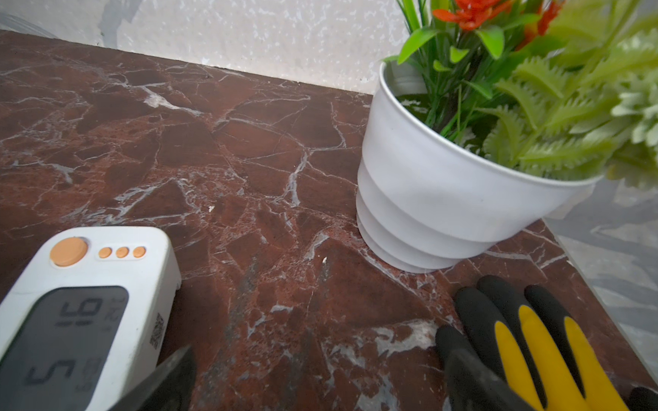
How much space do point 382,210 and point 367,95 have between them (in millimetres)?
276

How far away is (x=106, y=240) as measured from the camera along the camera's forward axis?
13.4cm

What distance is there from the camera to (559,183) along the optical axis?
113 mm

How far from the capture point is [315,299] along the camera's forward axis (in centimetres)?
17.9

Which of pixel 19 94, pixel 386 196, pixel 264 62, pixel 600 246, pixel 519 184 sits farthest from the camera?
pixel 264 62

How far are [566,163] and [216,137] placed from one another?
27.5cm

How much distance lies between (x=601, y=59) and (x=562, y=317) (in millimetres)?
151

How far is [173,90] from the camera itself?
30.2cm

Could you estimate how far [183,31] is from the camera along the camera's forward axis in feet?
1.181

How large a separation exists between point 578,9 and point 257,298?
20.1 cm

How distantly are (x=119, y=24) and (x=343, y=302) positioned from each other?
457 millimetres

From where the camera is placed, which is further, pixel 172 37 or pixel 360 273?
pixel 172 37

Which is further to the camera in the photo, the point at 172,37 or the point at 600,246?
the point at 172,37

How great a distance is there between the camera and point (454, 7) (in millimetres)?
126

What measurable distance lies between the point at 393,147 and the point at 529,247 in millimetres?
212

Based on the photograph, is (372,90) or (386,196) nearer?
(386,196)

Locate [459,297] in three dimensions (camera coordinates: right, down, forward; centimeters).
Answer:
(9.8, 6.5, 19.5)

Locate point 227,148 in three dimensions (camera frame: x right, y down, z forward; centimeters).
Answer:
(-10.4, -5.4, 25.9)

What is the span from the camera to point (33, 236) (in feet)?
0.542

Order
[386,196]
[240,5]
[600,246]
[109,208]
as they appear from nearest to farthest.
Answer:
[386,196] → [109,208] → [600,246] → [240,5]

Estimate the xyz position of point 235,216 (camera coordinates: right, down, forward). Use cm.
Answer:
(-7.8, 0.9, 20.9)

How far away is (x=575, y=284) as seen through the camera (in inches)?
9.45

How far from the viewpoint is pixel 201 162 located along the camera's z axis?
23.9 centimetres
